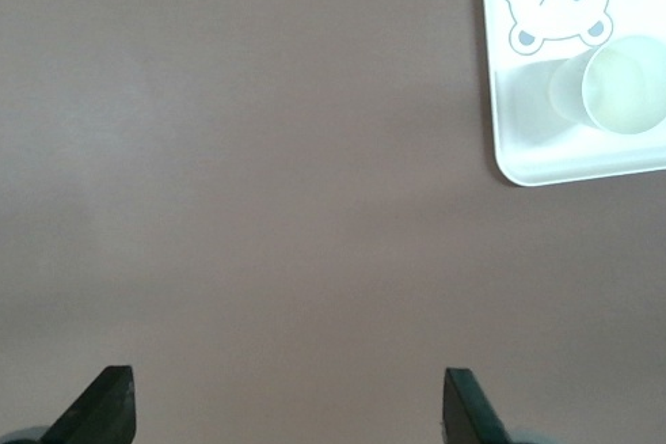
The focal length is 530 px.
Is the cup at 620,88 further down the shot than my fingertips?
No.

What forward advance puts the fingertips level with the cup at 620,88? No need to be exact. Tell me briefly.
31 cm ahead.

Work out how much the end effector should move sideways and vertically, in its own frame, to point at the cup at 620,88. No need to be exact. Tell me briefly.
You'd move 27 cm right and 13 cm up.

